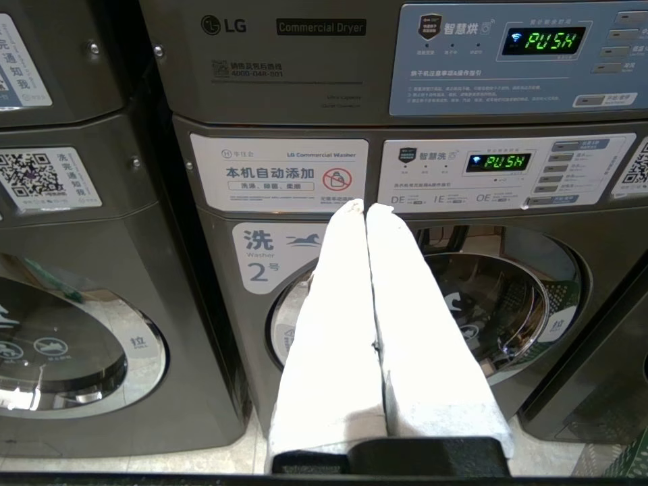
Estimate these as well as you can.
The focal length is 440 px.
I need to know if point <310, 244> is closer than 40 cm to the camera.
Nope.
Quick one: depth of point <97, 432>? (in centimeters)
About 100.9 cm.
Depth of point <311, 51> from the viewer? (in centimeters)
It's roughly 39.2 cm from the lens.
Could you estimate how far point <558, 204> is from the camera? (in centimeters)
Approximately 54.7 cm.
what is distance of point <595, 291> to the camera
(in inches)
Looks like 28.1 in.
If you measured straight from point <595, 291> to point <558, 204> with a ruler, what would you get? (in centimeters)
It comes to 25.8 cm.
